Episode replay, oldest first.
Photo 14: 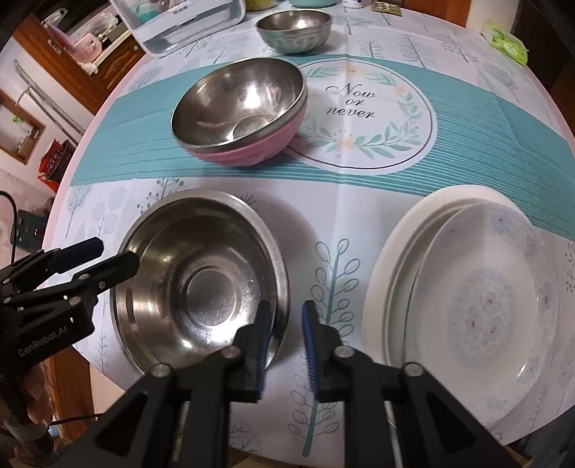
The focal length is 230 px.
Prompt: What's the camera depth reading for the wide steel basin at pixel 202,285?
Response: 18.2 cm

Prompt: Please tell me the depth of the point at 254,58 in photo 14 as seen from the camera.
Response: 17.6 cm

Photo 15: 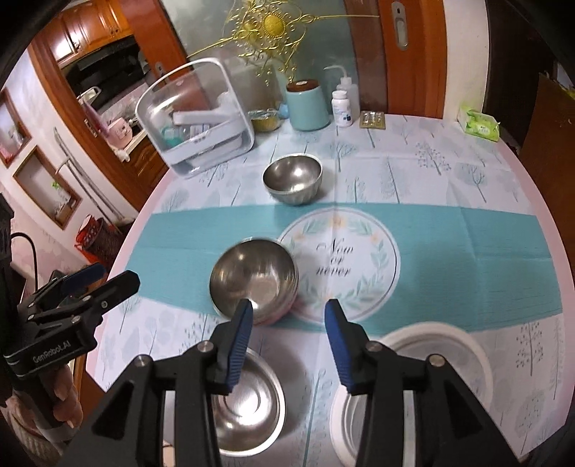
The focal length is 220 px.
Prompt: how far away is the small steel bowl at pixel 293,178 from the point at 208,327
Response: 30.7 cm

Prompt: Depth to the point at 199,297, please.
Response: 35.3 cm

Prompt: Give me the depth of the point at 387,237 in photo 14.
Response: 17.5 cm

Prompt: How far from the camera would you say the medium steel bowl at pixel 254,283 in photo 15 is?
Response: 31.3 cm

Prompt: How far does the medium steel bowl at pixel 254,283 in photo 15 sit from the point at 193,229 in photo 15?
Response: 22.7 cm

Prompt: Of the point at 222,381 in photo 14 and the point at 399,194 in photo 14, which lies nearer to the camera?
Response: the point at 222,381 in photo 14

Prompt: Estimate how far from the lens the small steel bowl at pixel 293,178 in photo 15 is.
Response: 40.8 cm

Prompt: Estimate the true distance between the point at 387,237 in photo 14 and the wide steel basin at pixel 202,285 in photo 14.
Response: 15.8 cm

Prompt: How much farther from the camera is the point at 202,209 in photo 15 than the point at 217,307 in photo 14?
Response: 30.0 cm

